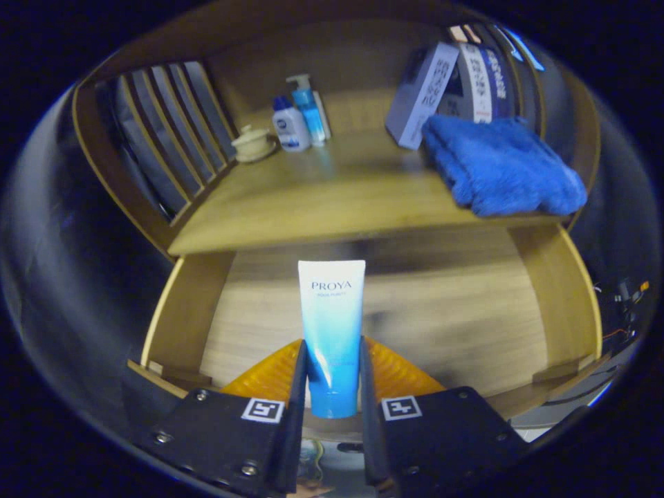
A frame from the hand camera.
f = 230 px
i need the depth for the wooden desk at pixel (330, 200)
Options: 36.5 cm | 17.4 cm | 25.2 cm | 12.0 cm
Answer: 25.2 cm
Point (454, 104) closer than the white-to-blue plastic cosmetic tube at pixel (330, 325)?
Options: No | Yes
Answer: No
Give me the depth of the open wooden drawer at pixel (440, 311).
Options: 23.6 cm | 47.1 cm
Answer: 23.6 cm
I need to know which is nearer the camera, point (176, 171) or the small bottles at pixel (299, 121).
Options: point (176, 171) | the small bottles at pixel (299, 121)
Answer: point (176, 171)
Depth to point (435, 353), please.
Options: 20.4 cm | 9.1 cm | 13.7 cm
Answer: 20.4 cm
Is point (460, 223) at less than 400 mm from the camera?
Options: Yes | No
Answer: Yes
